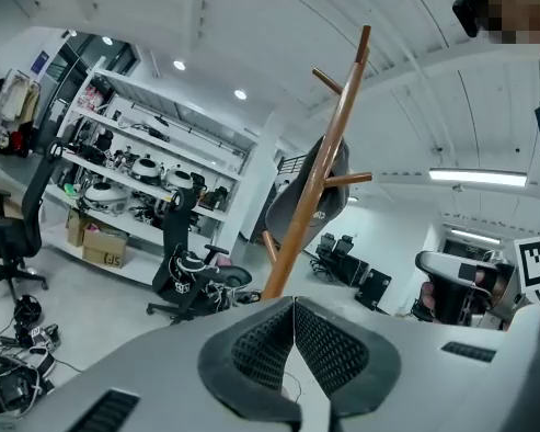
Please verify whether the lens is less than 7 m from the spot at pixel (410,214). yep
Please verify whether the lens is less than 1 m from the spot at pixel (357,157). nope
Please verify whether the lens is less than 0.9 m from the spot at pixel (415,162). nope
Please verify whether the lens is less than 0.5 m from the spot at pixel (183,243). nope
